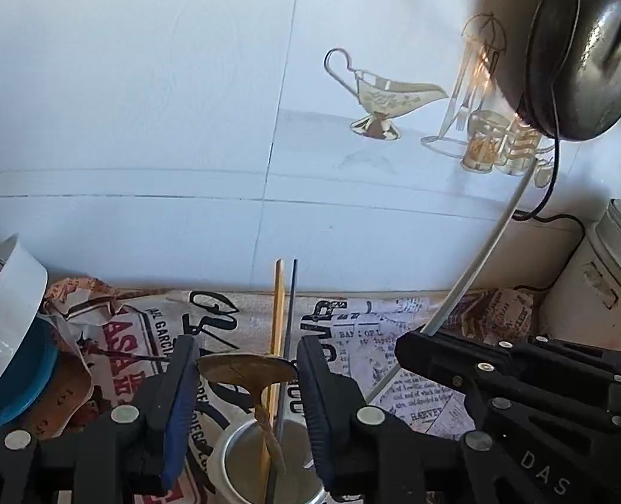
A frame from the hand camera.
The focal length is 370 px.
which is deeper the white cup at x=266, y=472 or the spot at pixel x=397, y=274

The spot at pixel x=397, y=274

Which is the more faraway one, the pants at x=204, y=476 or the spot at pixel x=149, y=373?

Pants not found

